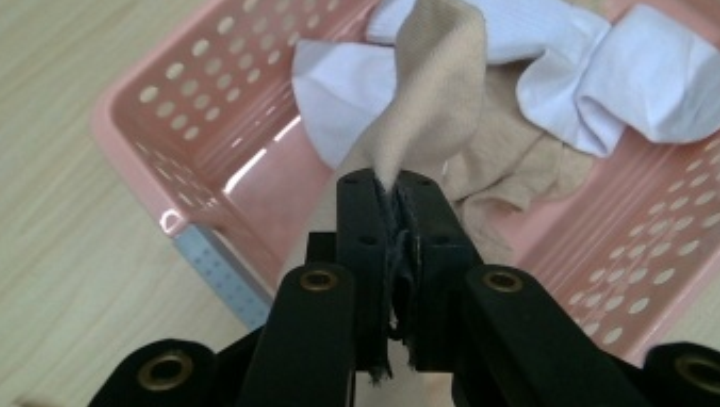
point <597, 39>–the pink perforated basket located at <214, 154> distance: 22 centimeters
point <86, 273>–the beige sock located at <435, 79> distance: 22 centimeters
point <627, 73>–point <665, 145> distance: 5 centimeters
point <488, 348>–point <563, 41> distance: 22 centimeters
